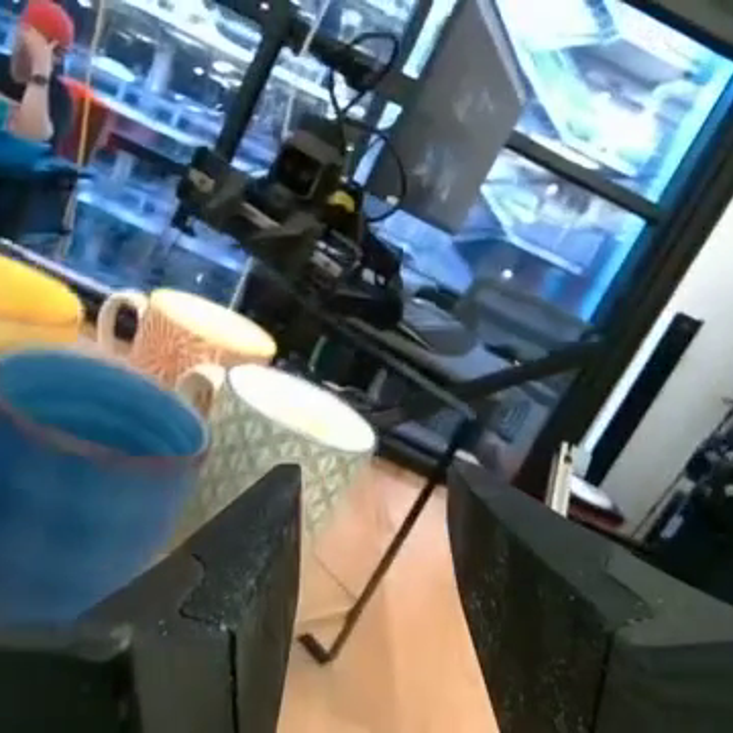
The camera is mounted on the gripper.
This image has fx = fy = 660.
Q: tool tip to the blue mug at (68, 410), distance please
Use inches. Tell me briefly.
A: Looks like 7.7 inches.
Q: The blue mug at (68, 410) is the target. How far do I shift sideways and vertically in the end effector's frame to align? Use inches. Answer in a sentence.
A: The alignment correction needed for the blue mug at (68, 410) in the gripper frame is 4.3 inches to the left and 2.0 inches down.
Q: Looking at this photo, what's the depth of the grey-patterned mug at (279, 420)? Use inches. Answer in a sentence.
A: I'd estimate 13.5 inches.
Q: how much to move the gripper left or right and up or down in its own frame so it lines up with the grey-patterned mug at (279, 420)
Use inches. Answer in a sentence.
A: Shift 1.1 inches to the left and 3.4 inches down.
